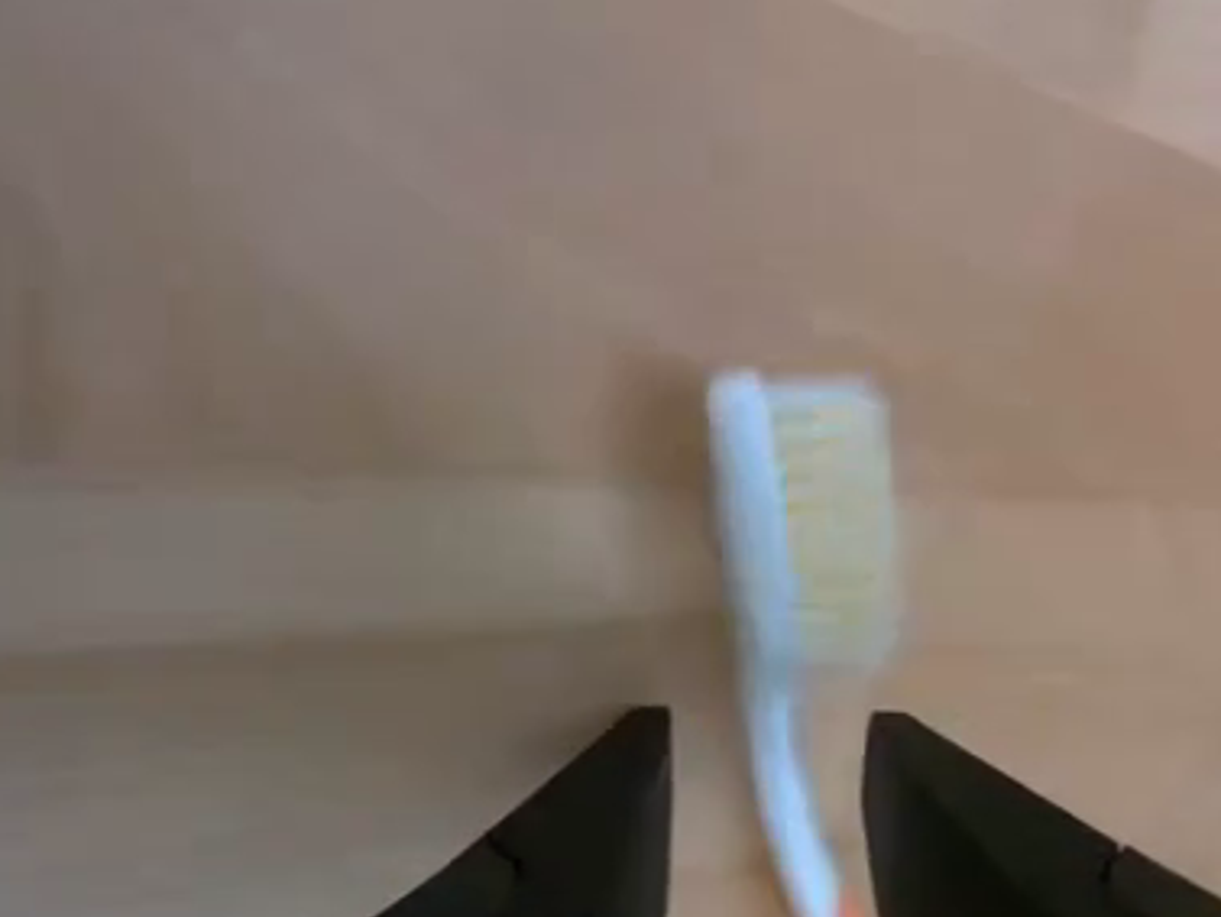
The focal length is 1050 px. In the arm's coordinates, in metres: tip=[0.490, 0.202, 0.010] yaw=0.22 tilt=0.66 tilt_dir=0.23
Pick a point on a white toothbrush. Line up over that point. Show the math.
White toothbrush: pixel (795, 533)
Spot straight below the gripper: (708, 722)
Error right in the image ≈ 0.012 m
Error up in the image ≈ 0.020 m
Image right, in the arm's axes = (cos(yaw), sin(yaw)) = (cos(0.22), sin(0.22)) = (0.976, 0.218)
Image up, in the arm's axes = (-sin(yaw), cos(yaw)) = (-0.218, 0.976)
Move = error right × image right + error up × image up = 0.012 × (0.976, 0.218) + 0.020 × (-0.218, 0.976) = (0.007, 0.022) m
New position = tip + move = (0.490, 0.202) + (0.007, 0.022) = (0.497, 0.224) m
Distance to move = √(0.007² + 0.022²) = 0.023 m
Lined up before moving (within 0.02 m)? 0.023 ≥ 0.02, so no
